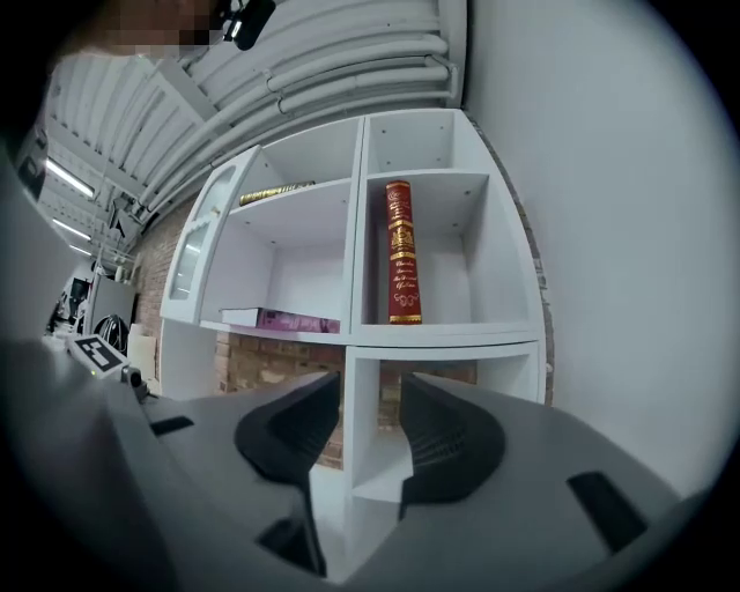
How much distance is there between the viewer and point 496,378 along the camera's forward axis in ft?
0.922

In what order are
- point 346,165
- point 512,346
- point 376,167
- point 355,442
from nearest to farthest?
point 512,346 → point 355,442 → point 376,167 → point 346,165

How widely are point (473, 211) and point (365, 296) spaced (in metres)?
0.351

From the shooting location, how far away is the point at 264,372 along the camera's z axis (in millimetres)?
582

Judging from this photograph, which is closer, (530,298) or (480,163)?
(530,298)

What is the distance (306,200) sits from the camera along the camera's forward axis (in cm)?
38.4

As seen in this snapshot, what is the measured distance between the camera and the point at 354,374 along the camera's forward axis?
24.1 cm

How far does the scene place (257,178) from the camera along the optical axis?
49.3 centimetres

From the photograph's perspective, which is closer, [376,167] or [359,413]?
[359,413]

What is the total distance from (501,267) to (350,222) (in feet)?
0.978

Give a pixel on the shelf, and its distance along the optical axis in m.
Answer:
(445, 334), 0.227 m

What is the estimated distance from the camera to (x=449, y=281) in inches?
18.70

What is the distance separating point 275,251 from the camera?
0.616 m

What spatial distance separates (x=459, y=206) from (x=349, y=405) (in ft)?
1.556

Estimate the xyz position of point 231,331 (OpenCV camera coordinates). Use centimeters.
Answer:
(-28.6, 8.5, 30.2)

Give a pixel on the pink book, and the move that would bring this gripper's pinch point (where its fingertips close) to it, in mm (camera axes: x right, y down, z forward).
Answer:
(278, 317), offset (-136, -11, 146)

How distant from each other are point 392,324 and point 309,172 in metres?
0.698

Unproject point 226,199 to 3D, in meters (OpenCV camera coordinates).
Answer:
(-0.435, -0.274, 0.404)

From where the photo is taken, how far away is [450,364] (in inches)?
18.45

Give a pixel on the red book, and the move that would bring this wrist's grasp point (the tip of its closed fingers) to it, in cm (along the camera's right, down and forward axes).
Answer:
(399,253), offset (5.3, -11.0, 16.2)
